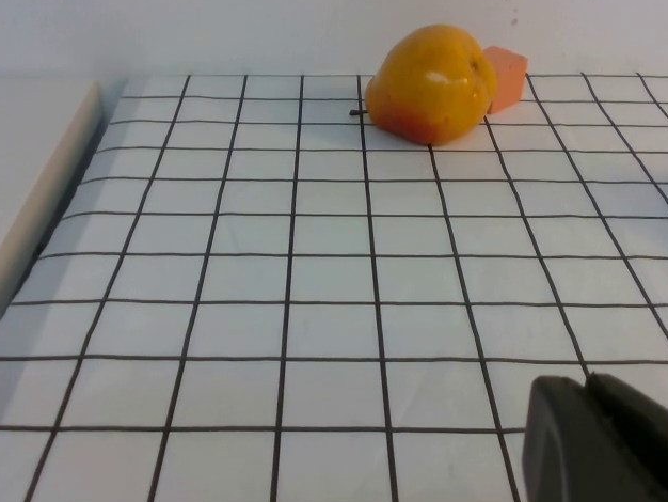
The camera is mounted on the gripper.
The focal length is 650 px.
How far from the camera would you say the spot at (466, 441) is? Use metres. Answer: 0.278 metres
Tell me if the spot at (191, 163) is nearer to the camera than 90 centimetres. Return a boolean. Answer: true
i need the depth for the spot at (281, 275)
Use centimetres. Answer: 35.9 centimetres
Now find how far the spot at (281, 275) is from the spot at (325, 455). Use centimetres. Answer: 11.6 centimetres
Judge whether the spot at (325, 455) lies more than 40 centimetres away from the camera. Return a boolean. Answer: false
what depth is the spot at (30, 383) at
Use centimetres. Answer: 29.8 centimetres
